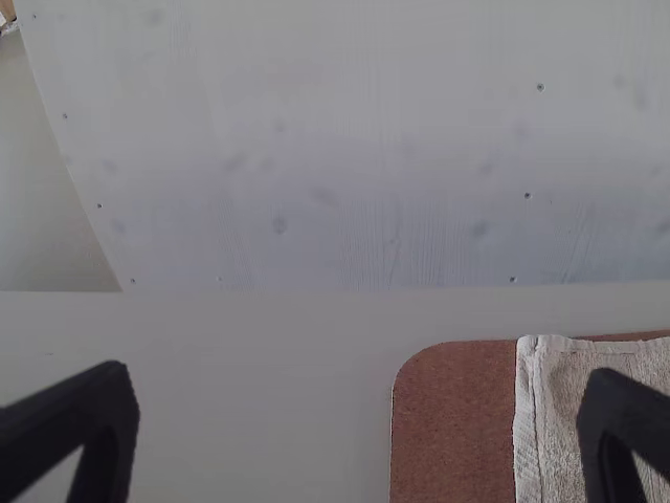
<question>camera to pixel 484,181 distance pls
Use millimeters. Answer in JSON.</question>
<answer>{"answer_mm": 670}</answer>
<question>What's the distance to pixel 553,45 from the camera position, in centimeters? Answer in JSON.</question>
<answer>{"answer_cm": 53.3}</answer>
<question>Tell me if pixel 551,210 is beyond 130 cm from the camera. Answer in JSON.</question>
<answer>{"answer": false}</answer>
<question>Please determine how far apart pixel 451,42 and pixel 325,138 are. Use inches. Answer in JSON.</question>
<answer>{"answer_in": 7.2}</answer>
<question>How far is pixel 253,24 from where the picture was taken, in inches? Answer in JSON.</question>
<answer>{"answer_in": 21.0}</answer>
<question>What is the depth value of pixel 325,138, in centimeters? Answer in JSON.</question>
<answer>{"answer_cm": 63.6}</answer>
